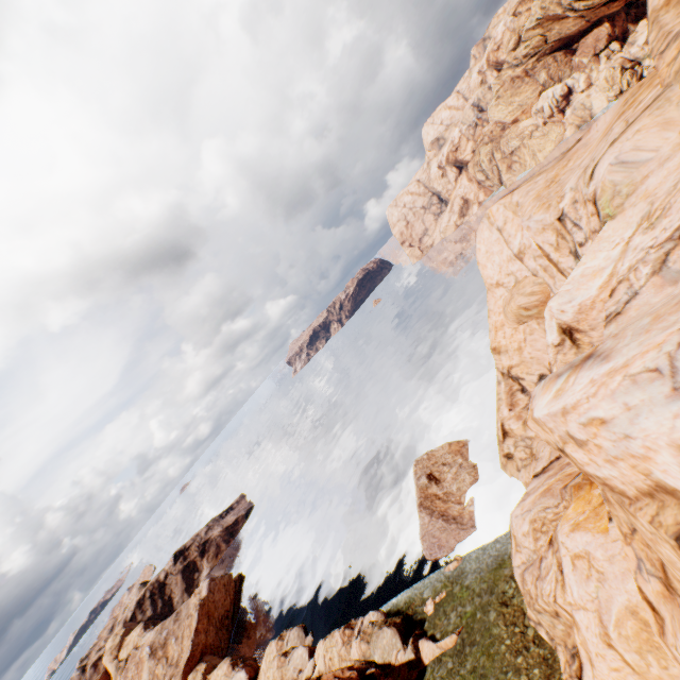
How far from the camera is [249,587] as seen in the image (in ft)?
206

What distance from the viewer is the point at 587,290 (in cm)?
1362

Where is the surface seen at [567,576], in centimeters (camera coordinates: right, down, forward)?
(1052, 1091, 1570)

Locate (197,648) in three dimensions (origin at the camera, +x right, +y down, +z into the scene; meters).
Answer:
(-20.86, 45.05, 49.62)

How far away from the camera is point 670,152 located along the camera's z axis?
13.0 metres

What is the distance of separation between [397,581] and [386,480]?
51.9ft

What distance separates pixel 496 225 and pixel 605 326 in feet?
66.3

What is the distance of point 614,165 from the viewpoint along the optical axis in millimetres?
14359

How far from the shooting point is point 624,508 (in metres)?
7.53

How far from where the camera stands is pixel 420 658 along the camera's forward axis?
25203 mm

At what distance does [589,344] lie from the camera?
13250 mm

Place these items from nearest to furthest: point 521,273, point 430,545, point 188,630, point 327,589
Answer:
point 521,273, point 430,545, point 327,589, point 188,630

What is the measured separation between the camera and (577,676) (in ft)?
53.9

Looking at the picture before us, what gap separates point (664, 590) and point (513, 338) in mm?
27044

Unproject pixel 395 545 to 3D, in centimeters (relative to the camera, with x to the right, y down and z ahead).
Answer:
(650, 2394, 3959)

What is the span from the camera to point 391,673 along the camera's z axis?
2570cm

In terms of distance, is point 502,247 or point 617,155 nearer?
point 617,155

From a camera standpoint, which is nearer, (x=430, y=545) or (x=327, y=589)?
(x=430, y=545)

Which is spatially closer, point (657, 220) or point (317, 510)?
point (657, 220)

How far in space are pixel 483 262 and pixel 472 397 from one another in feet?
73.8

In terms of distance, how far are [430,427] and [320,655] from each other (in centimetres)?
2980

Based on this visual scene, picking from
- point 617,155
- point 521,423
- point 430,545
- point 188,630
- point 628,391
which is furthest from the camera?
point 188,630

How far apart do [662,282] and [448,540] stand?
31.6 m
